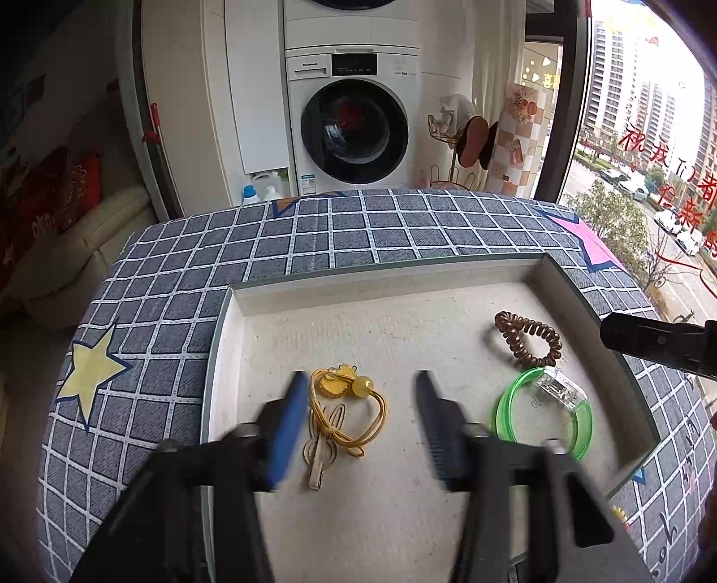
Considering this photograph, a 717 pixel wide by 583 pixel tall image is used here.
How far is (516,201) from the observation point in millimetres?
373

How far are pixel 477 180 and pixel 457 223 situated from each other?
95.8 cm

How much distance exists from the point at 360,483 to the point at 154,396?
0.168m

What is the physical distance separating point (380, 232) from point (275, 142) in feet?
3.764

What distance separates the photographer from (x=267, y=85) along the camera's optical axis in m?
0.879

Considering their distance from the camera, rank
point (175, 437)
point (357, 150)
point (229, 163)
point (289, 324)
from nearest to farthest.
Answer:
point (175, 437) < point (289, 324) < point (229, 163) < point (357, 150)

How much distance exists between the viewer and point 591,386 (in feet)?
0.528

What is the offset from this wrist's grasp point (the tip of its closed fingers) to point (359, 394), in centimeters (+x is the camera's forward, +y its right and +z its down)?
(3.4, -0.1, 1.9)

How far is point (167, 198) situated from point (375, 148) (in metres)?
0.907

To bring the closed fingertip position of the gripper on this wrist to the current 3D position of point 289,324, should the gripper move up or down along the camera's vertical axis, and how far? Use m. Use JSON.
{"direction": "up", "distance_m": 0.021}

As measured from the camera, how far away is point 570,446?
0.430 ft

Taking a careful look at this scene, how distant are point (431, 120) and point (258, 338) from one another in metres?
1.294

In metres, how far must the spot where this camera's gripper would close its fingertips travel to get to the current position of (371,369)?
0.054

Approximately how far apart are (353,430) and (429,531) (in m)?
0.077

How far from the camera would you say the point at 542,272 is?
9.11 inches

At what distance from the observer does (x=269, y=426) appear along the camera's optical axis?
0.261ft

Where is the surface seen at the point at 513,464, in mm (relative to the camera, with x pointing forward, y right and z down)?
(61, 44, 45)

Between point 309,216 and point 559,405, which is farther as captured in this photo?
point 309,216

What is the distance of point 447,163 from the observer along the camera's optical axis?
4.099 ft

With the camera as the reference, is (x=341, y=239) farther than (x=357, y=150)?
No

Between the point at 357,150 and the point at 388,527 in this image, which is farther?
the point at 357,150

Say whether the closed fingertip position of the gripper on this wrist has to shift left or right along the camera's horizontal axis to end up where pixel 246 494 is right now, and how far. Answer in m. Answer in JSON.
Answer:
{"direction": "left", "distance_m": 0.027}

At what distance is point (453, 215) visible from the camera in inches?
13.10

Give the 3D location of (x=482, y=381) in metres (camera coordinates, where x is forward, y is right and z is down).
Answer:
(0.174, 0.084, 0.052)

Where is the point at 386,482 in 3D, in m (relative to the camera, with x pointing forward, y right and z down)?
(0.132, 0.014, 0.098)

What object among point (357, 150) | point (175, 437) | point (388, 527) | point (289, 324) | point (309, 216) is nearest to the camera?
point (388, 527)

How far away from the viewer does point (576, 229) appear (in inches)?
13.29
